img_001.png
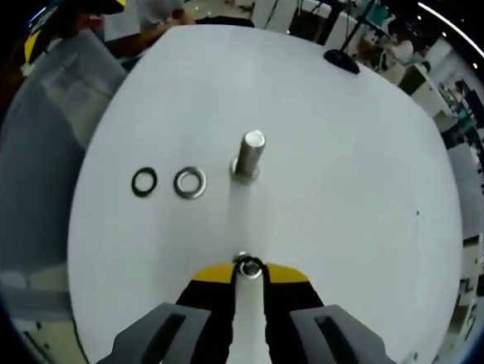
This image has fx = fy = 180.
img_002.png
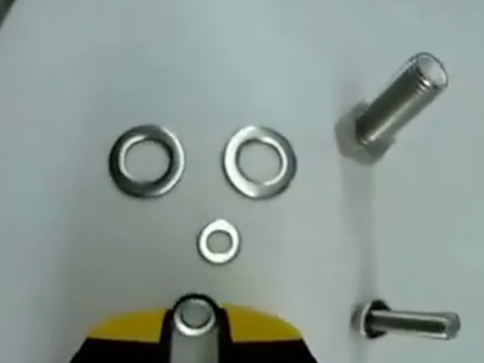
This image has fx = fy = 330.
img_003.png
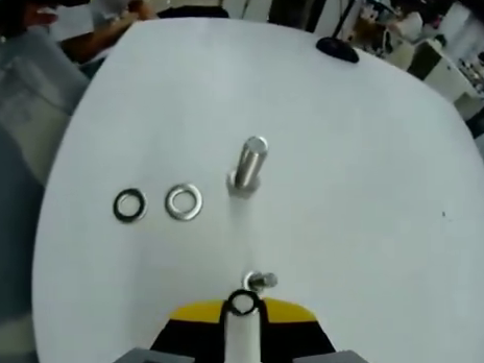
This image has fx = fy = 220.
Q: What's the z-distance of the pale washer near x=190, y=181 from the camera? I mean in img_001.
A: About 0.185 m.
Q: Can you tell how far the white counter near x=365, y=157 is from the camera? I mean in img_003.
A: It's roughly 0.273 m from the lens.
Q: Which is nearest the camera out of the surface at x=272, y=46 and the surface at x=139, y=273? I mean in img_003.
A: The surface at x=139, y=273 is nearer the lens.
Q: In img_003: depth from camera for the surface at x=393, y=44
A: The camera is 1.330 m from the surface at x=393, y=44.
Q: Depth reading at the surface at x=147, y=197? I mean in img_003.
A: About 0.201 m from the camera.
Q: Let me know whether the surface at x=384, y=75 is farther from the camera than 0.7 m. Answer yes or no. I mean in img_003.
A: no
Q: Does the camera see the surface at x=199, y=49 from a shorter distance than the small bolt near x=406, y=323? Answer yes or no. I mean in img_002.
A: no
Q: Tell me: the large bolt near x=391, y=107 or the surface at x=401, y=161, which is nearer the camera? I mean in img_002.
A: That's the large bolt near x=391, y=107.
